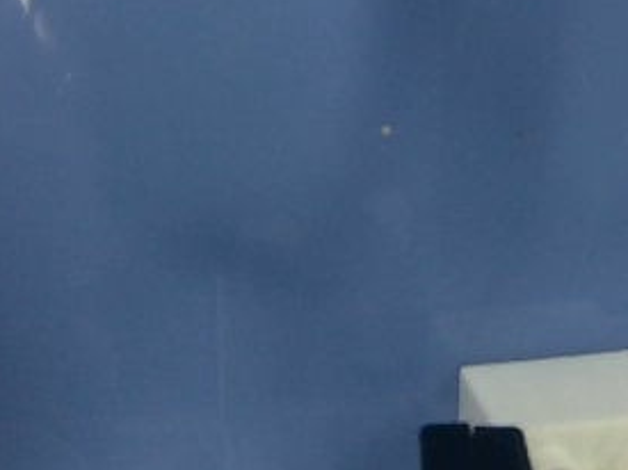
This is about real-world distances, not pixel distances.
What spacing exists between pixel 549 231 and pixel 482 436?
35mm

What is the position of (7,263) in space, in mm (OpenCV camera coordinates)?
(-44, 4, 156)

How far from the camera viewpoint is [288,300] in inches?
6.54

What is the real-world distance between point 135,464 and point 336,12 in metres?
0.08

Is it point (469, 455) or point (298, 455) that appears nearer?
point (469, 455)

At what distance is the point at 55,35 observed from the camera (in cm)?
14.4

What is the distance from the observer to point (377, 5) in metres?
0.15

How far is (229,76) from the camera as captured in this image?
151 mm

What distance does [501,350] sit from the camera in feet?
0.58

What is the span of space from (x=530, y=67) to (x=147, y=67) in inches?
2.24

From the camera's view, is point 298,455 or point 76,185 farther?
point 298,455

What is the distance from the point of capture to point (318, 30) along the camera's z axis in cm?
15.0

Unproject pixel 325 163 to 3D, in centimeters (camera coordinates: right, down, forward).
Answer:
(0.2, -1.1, 15.8)

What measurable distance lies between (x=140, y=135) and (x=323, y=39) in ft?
0.10

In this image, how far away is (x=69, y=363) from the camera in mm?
164

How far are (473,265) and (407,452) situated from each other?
0.04m

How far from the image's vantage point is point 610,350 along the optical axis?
0.18 metres

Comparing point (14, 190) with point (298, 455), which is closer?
point (14, 190)

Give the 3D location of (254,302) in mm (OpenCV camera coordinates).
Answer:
(-9, 10, 165)

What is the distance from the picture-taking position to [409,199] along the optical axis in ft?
0.53

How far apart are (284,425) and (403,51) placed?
0.06 metres
